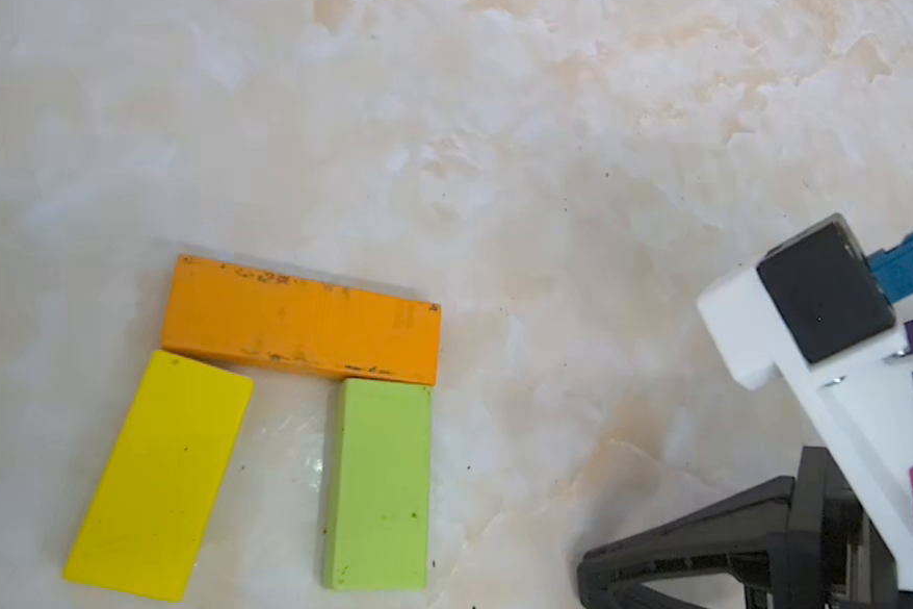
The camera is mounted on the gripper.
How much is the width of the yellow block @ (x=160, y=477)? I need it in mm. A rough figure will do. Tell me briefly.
My estimate is 30 mm.

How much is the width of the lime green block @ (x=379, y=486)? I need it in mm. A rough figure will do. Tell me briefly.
Close to 33 mm.

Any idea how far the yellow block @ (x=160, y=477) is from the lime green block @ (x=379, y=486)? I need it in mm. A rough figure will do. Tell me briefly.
Around 62 mm.

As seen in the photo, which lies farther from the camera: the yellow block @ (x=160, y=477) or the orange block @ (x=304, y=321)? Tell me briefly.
Looks like the orange block.

